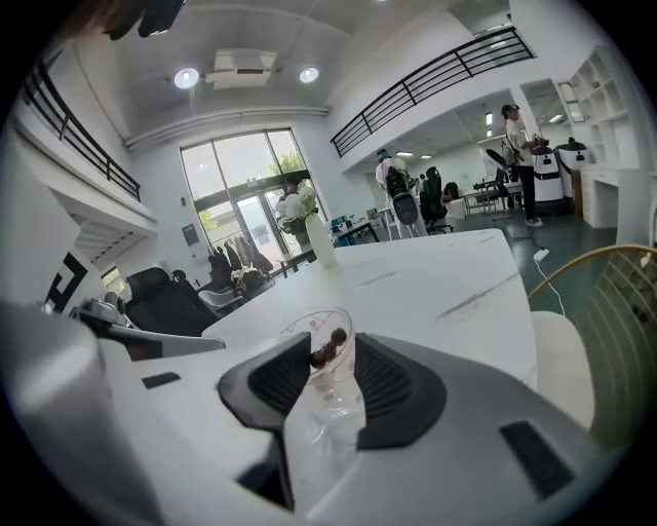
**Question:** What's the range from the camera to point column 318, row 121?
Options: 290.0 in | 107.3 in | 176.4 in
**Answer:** 176.4 in

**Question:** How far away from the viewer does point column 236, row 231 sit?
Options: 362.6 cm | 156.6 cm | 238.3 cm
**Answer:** 362.6 cm

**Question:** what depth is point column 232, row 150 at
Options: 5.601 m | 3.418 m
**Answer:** 3.418 m

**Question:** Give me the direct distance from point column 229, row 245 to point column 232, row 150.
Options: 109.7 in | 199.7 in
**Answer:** 109.7 in

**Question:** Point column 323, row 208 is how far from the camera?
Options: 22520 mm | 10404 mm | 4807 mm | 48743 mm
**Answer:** 4807 mm

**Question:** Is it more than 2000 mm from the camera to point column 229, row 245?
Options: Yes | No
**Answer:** Yes

